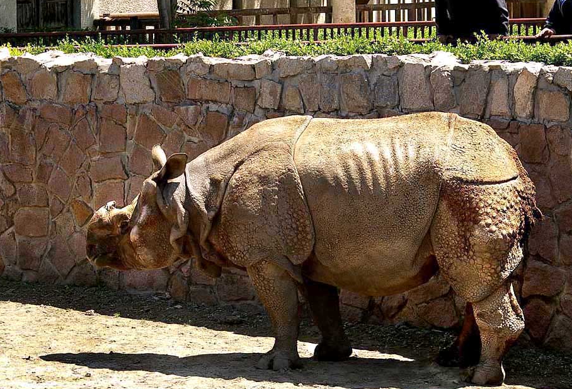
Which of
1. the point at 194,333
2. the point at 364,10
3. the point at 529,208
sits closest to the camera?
the point at 529,208

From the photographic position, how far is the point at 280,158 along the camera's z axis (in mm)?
13519

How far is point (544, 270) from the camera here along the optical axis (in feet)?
48.1

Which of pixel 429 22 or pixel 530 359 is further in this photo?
pixel 429 22

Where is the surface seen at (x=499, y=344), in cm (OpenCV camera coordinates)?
(134, 94, 1290)

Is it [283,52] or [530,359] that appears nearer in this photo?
[530,359]

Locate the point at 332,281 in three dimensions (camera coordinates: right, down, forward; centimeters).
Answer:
(31, 59, 1385)

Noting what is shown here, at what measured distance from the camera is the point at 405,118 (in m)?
13.7

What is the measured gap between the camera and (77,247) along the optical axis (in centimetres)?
1914

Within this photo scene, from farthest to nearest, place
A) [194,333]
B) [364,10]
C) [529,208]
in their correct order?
[364,10]
[194,333]
[529,208]

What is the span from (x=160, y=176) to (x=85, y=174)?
16.2 feet

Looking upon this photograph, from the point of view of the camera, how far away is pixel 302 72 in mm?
16549

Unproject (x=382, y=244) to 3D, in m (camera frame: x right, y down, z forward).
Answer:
(0.61, 0.32, 13.08)

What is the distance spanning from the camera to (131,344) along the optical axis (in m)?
15.7

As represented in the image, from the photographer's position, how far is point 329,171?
13.3 meters

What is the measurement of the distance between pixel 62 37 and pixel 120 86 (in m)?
4.05

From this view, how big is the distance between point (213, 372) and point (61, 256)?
5729mm

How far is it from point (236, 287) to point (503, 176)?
17.7ft

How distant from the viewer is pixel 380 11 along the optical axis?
4475 cm

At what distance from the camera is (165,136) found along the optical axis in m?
18.0

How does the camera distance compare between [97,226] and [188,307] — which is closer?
[97,226]

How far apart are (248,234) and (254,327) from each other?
3519mm

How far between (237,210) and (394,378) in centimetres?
154
